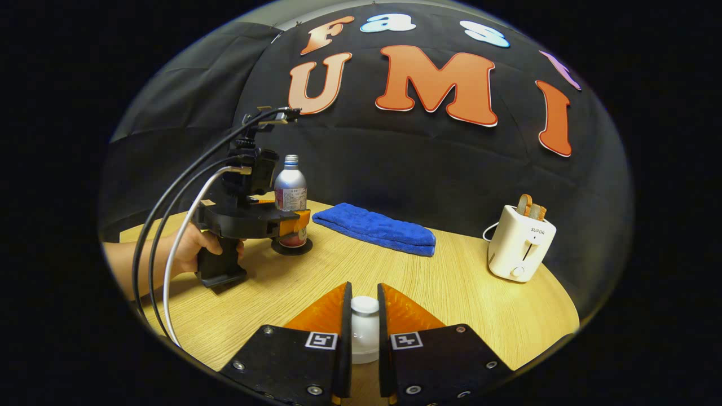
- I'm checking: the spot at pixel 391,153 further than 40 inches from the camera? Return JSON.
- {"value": false}
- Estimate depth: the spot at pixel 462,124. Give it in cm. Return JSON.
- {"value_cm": 41.7}
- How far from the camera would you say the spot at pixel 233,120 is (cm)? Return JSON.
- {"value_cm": 63.9}
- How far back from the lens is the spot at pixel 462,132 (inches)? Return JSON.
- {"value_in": 16.9}
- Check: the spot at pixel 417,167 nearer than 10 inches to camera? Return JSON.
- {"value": false}
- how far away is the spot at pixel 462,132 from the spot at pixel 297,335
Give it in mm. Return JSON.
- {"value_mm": 585}
